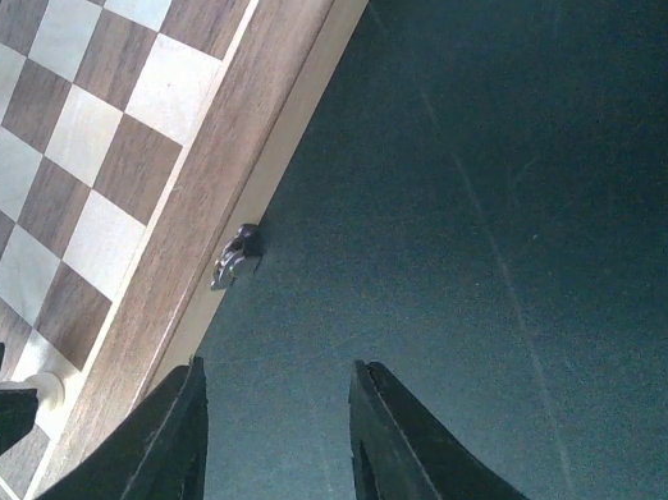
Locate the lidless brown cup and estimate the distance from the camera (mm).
This photo doesn't show any lidless brown cup.
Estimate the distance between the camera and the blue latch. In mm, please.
I can't tell, because I don't see any blue latch.
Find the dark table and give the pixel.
<499, 164>
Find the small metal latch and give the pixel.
<237, 257>
